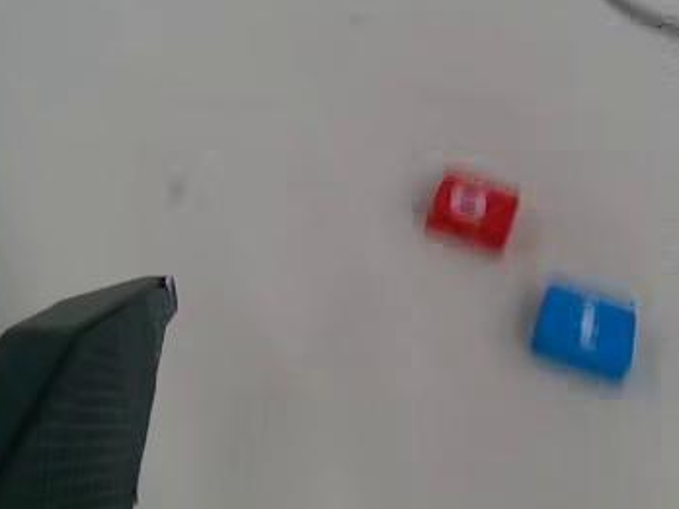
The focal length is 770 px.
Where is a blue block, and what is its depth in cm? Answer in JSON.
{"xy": [588, 332], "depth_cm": 26.3}
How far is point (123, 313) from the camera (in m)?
0.09
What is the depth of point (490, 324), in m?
0.28
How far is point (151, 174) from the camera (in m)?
0.30
